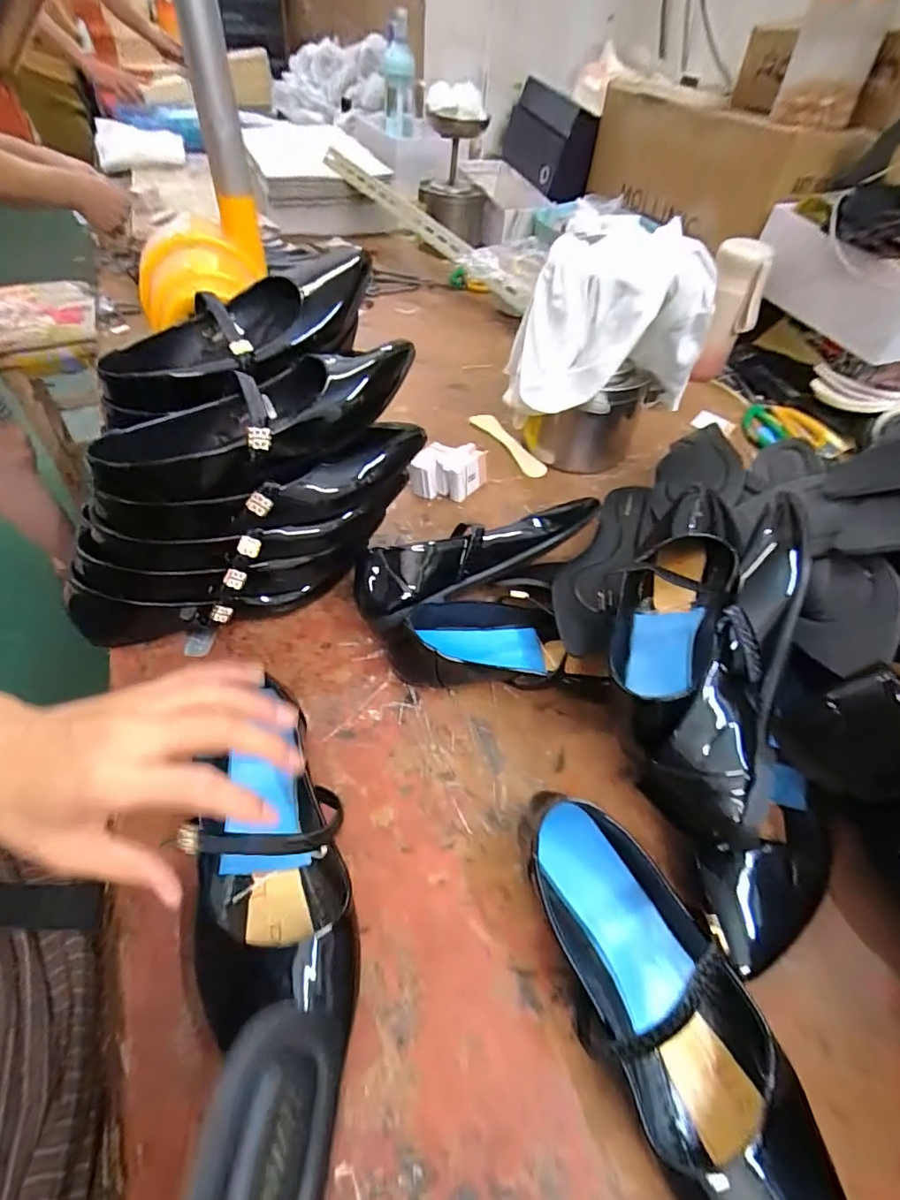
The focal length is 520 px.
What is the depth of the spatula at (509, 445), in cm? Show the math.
Edges: (475, 415), (542, 477)
Real size parallel to the image plane ≈ 11.6 cm
Size in pixels = √((542 − 475)² + (477 − 415)²) = 91 px
Depth = focal length × real size ÷ size in pixels = 520 × 11.6 ÷ 91 = 66.3 cm
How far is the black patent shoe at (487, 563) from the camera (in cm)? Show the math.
Edges: (355, 603), (597, 499)
Real size parallel to the image plane ≈ 23.6 cm
Size in pixels = √((597 − 355)² + (603 − 499)²) = 263 px
Depth = focal length × real size ÷ size in pixels = 520 × 23.6 ÷ 263 = 46.7 cm
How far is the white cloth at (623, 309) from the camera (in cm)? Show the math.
Edges: (581, 203), (581, 406)
Real size parallel to the image plane ≈ 20.9 cm
Size in pixels = 406 − 203 = 203 px
Depth = focal length × real size ÷ size in pixels = 520 × 20.9 ÷ 203 = 53.5 cm
